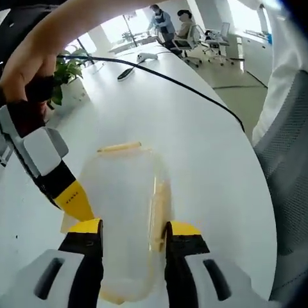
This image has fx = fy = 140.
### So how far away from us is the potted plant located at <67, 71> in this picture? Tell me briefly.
Its depth is about 42.8 cm.

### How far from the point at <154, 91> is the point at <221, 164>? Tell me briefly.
The distance is about 30.7 cm.

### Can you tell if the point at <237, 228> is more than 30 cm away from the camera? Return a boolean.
False

